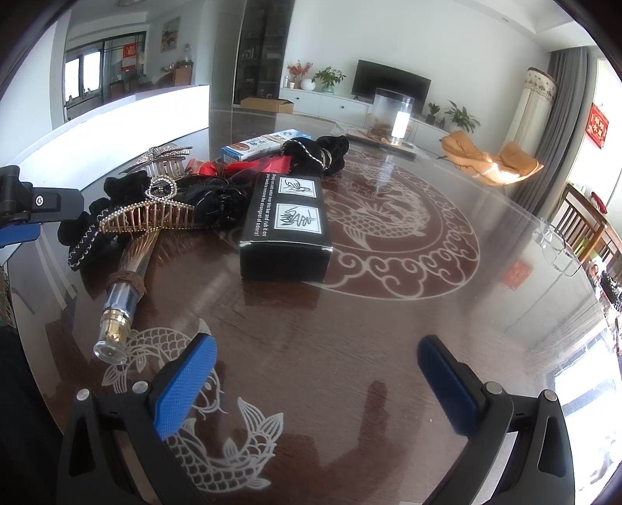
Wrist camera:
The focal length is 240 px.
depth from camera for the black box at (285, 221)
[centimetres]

It's 15.4cm away.

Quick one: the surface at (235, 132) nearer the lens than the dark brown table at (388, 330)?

no

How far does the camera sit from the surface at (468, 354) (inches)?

Maybe 5.6in.

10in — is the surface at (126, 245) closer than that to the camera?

yes

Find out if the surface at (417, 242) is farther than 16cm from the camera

yes

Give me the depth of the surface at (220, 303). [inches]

That's 5.7in.

